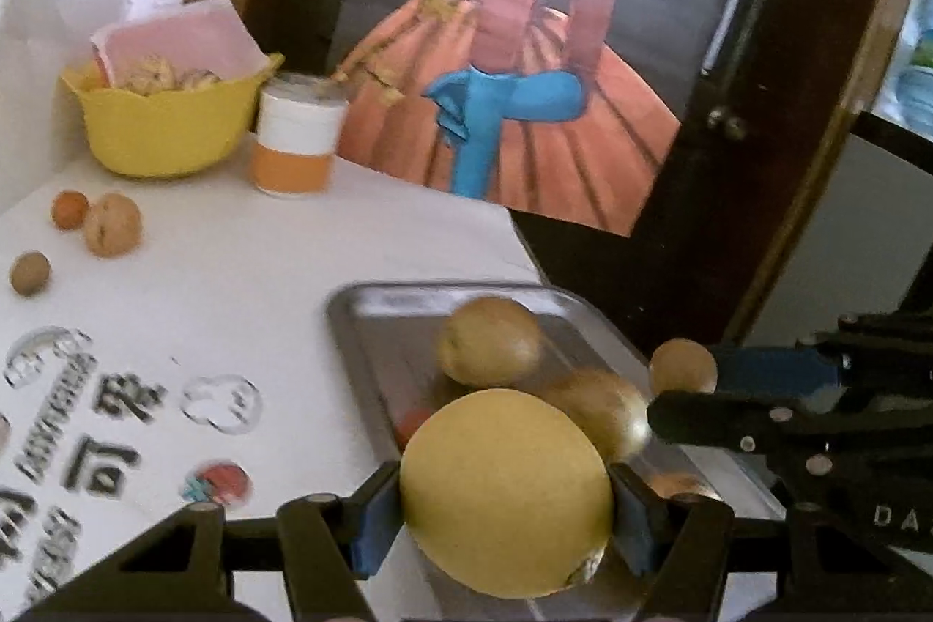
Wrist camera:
(1) When passing the white-and-orange cup over to the large yellow fruit near (506,490), does the object travel rightward in the photo?
A. yes
B. no
Solution: A
(2) A curtain is raised over the photo from its bottom edge. Which of the large yellow fruit near (506,490) or the poster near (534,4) gets covered first?
A. the poster
B. the large yellow fruit
Solution: B
(3) Numbering the items starting from the image's right edge, which gets number 1, the white-and-orange cup or the poster?
A. the white-and-orange cup
B. the poster
Solution: B
(4) Does `assert z(the poster) <= z(the white-and-orange cup)` pass, with z the distance along the camera's optical axis?
A. no
B. yes
Solution: A
